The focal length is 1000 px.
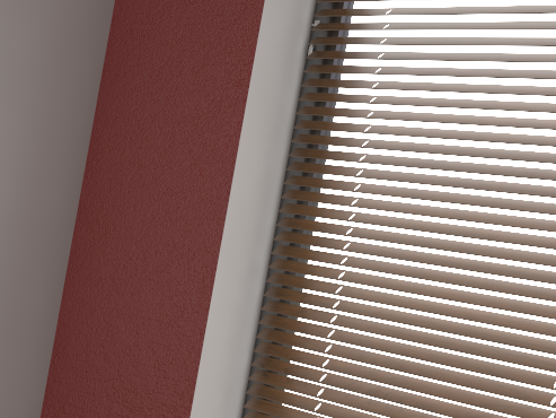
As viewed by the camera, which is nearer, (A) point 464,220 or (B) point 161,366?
(A) point 464,220

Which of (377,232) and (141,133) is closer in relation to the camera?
(377,232)

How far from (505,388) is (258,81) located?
2.96ft

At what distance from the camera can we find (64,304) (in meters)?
2.62

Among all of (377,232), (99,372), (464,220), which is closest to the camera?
(464,220)

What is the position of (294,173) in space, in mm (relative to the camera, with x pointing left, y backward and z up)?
(-41, -2521, 88)

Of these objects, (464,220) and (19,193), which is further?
(19,193)

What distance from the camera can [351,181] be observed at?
8.08 ft

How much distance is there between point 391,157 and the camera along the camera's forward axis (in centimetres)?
235

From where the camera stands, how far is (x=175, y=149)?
8.14 ft

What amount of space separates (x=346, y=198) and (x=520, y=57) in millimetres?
504

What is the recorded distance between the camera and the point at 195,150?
8.01ft

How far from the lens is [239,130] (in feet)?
7.80

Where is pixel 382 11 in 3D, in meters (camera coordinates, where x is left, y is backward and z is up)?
(-0.25, -2.41, 0.46)

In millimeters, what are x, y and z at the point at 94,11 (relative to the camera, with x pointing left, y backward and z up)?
(483, -2622, 516)

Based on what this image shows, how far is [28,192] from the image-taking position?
250cm

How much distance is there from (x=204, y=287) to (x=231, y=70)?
523 millimetres

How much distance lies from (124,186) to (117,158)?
0.08 metres

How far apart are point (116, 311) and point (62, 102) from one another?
56 cm

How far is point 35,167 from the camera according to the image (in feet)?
8.24

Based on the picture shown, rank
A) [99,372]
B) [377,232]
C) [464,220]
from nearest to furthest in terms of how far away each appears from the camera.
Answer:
[464,220] → [377,232] → [99,372]

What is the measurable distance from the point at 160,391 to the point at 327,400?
0.40m

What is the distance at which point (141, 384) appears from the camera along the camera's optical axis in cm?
243
